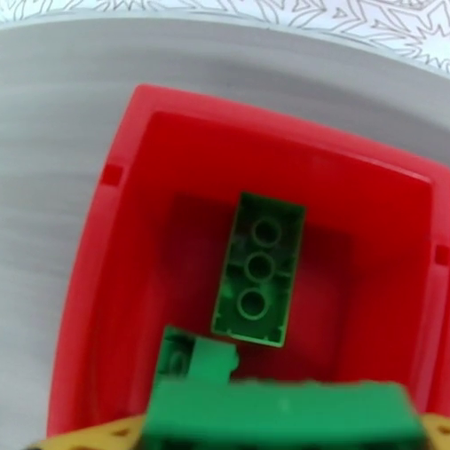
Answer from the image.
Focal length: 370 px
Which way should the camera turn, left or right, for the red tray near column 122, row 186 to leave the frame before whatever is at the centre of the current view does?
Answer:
right
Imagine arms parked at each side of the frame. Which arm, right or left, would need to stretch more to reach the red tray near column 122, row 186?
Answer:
right
